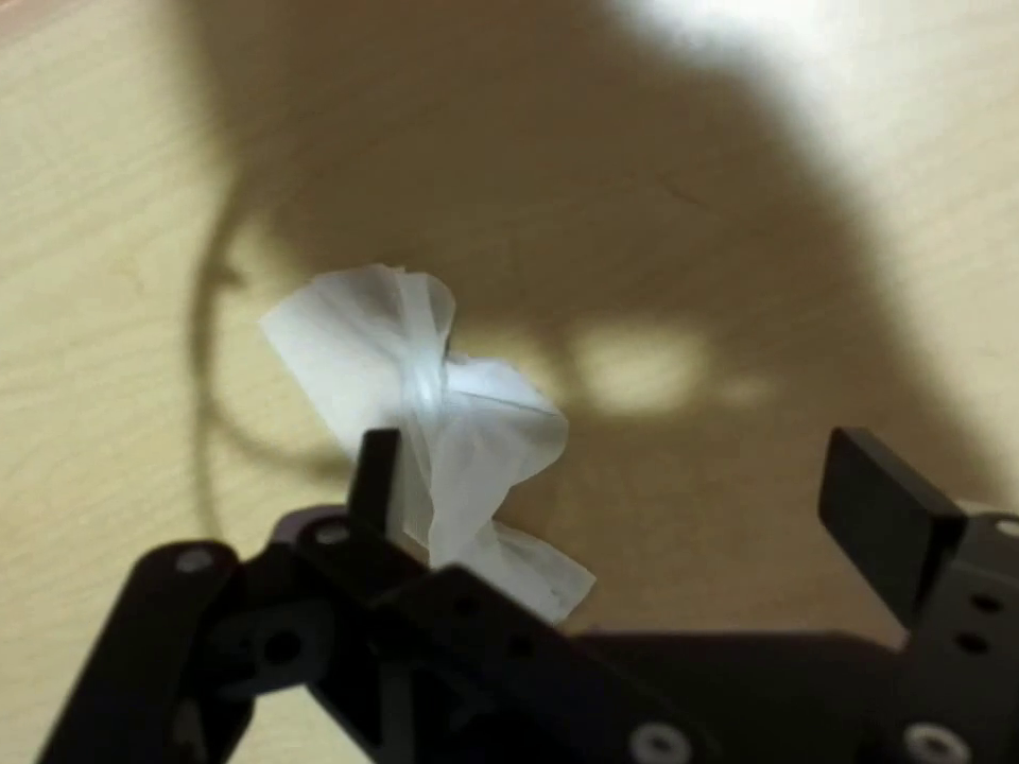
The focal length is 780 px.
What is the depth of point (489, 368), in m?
0.297
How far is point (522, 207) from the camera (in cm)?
28.5
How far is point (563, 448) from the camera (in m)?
0.297
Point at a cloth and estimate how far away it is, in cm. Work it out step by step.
Pixel: (484, 446)
Endpoints: (349, 269), (564, 619)
Size in the image = √((564 − 349)² + (619 − 269)²) = 411 px
Physical size ≈ 16.1 cm
Distance from the camera = focal length × physical size / size in the image = 780 × 16.1 / 411 = 30.6 cm
